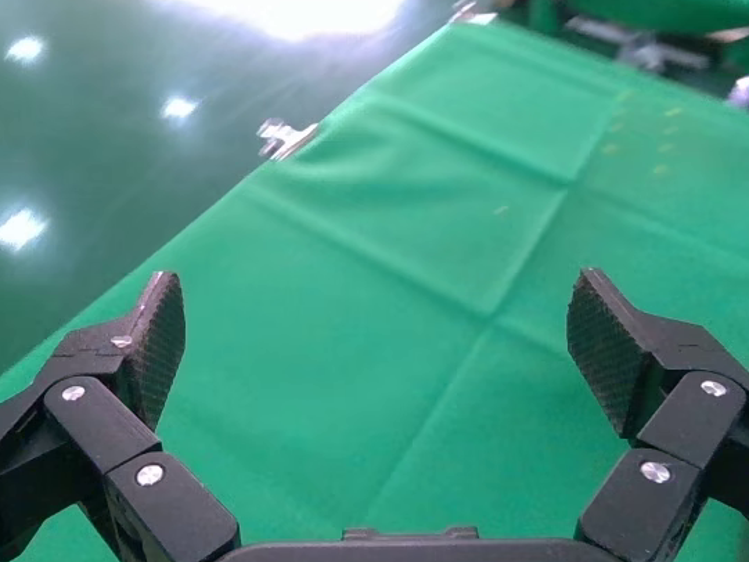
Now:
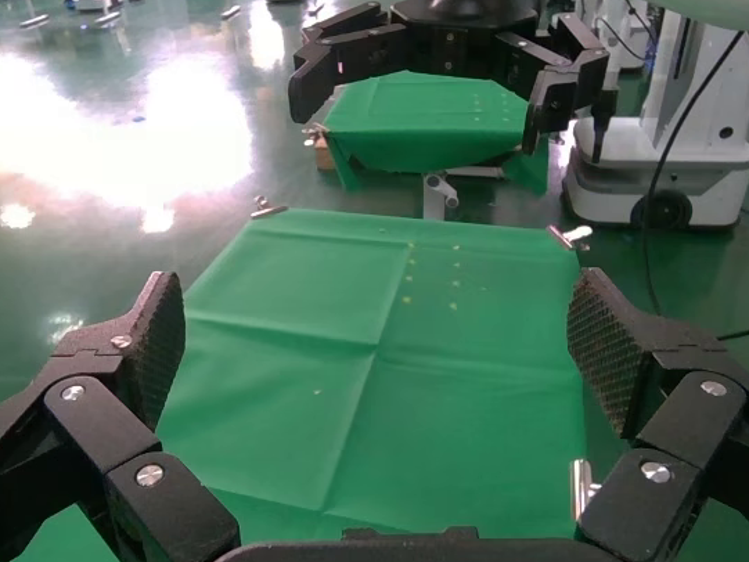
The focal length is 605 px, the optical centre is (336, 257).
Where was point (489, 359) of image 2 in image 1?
[688, 232]
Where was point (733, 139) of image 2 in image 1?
out of view
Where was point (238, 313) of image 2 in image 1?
[429, 111]
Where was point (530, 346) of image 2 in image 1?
[737, 234]
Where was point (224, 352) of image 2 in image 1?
[411, 143]
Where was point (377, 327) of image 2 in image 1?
[573, 166]
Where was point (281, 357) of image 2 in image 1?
[468, 166]
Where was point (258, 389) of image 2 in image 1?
[441, 189]
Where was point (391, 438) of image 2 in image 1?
[570, 275]
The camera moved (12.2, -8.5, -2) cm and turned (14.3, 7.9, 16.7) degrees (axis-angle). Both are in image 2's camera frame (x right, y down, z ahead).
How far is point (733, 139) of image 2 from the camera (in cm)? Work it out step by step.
Same point in image 1: out of view, so can't triangulate
Depth ≈ 187.6 cm
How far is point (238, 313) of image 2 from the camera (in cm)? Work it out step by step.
Same point in image 1: (429, 111)
Lens distortion: small
Corrected for the turn = (429, 111) rotated by (-14.3, -7.9, -16.7) degrees = (322, 256)
Shift in x = 322 − 238 = 84 px
Pixels from centre = 322 − 336 = -14 px
Depth = (focal length × move right − pixels from centre × move ahead) ÷ shift = (605 × 12.2 − (-14) × (-2)) ÷ 84 = (7381 − 28) ÷ 84 = 7353 ÷ 84 = 87.5 cm
